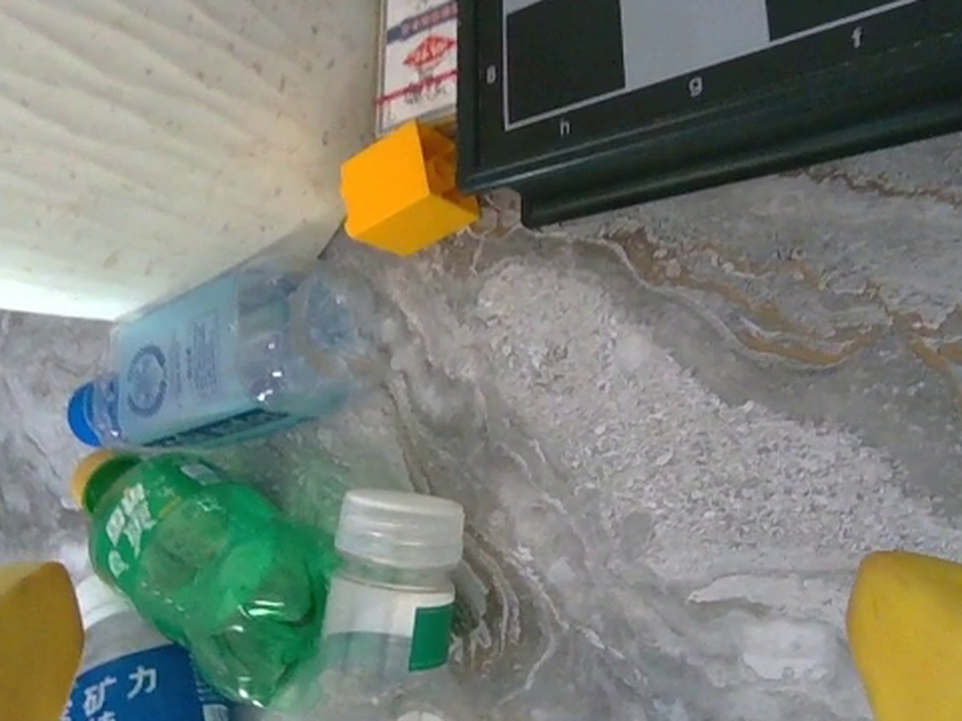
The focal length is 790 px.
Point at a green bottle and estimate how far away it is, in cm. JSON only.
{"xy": [205, 561], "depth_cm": 27.1}
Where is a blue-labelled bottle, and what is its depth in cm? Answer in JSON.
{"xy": [137, 711], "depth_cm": 28.2}
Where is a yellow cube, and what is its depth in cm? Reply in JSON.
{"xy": [407, 187], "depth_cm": 27.6}
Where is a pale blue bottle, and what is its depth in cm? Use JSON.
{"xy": [225, 351], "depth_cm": 27.7}
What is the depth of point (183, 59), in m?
0.254
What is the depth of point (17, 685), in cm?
8.2
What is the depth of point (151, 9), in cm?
24.1
